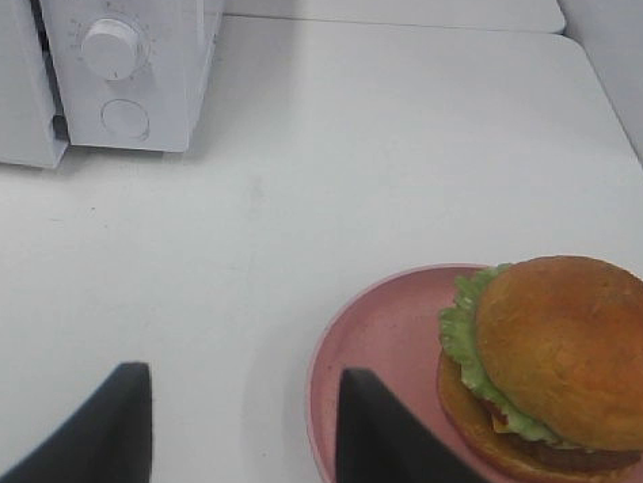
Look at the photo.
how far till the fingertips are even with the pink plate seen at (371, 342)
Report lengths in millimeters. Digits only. 259
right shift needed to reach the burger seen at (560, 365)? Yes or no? Yes.
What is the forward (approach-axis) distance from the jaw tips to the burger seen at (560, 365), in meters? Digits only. 0.155
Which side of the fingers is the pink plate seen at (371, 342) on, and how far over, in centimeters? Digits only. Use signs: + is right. 7.9
